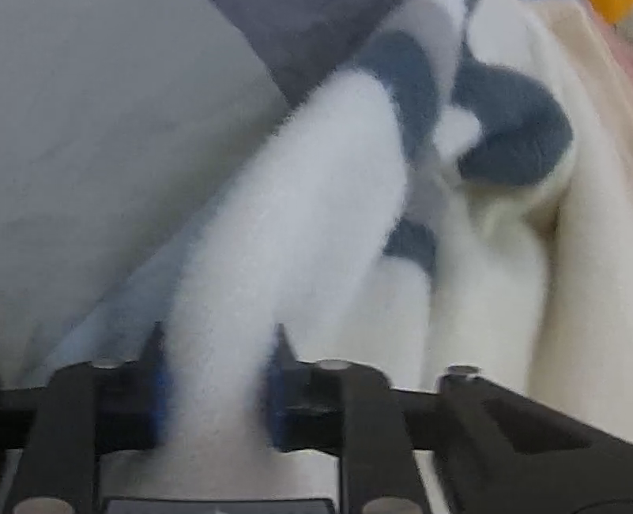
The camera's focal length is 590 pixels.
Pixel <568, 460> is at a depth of 0.073 meters.
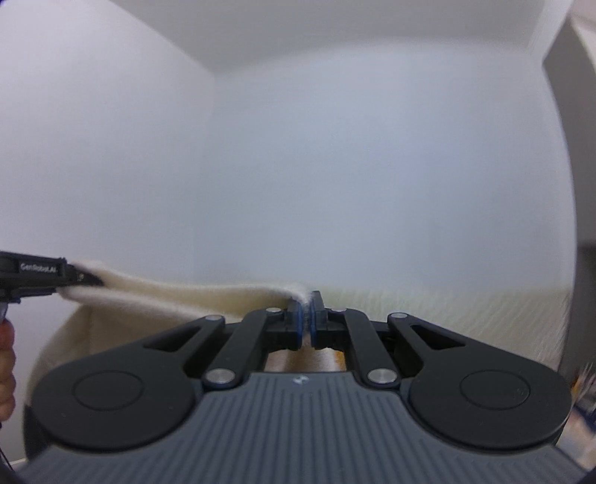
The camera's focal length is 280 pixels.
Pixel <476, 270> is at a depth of 1.131 meters.
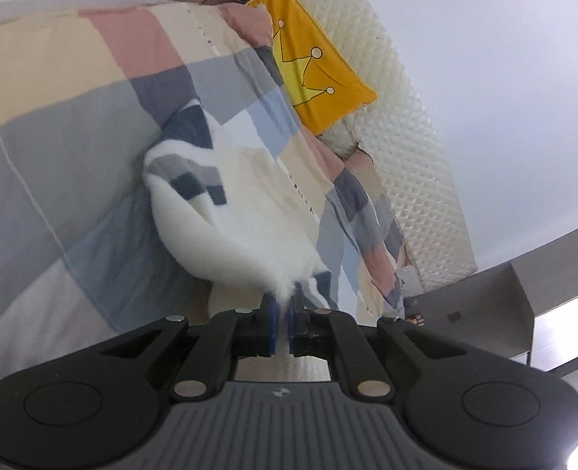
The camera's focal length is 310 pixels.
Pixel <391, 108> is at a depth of 1.315 meters.
